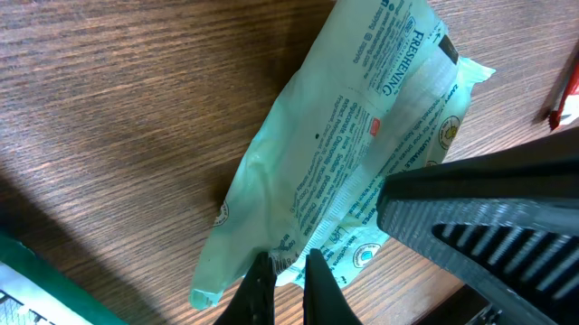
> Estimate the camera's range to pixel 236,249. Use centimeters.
10.3
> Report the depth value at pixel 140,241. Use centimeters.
10.2
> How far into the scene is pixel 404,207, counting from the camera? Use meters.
0.085
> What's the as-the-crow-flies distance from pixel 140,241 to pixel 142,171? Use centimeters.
2.8
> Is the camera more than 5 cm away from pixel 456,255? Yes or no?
yes
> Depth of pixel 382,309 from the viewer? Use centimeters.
24.6
